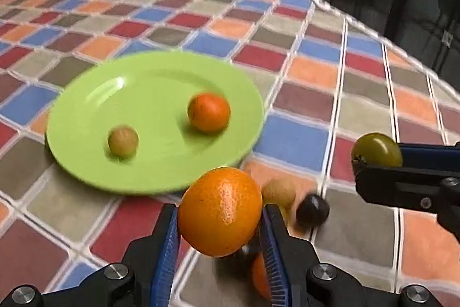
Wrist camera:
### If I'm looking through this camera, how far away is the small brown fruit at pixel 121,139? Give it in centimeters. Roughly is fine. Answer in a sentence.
The camera sees the small brown fruit at pixel 121,139 at a depth of 26 centimeters.

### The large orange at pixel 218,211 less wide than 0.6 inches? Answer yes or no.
No

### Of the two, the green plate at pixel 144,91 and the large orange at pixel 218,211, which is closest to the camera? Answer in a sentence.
Of the green plate at pixel 144,91 and the large orange at pixel 218,211, the shallower in depth is the large orange.

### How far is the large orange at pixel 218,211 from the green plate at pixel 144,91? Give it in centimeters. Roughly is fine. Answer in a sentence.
The distance from the large orange at pixel 218,211 to the green plate at pixel 144,91 is 27 centimeters.

